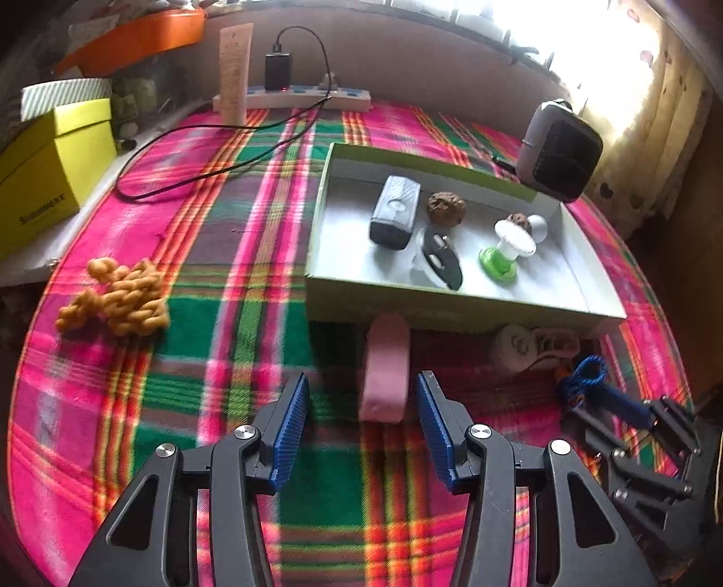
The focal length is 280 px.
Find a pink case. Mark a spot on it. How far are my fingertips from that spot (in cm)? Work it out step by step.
Where the fingertips would meet: pixel (360, 379), depth ≈ 13.1 cm
Pink case: pixel (385, 384), depth ≈ 11.1 cm
Ahead = object depth - fingertip depth = 11.1 - 13.1 = -2.0 cm
Right of the fingertips ≈ 1.0 cm
Down from the fingertips ≈ -0.3 cm
Total distance = √(ahead² + right² + down²) = √((-2.0)² + 1.0² + (-0.3)²) = 2.3 cm
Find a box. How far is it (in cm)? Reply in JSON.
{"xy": [561, 298], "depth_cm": 19.0}
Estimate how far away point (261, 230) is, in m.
0.177
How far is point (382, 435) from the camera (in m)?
0.118
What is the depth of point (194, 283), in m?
0.146
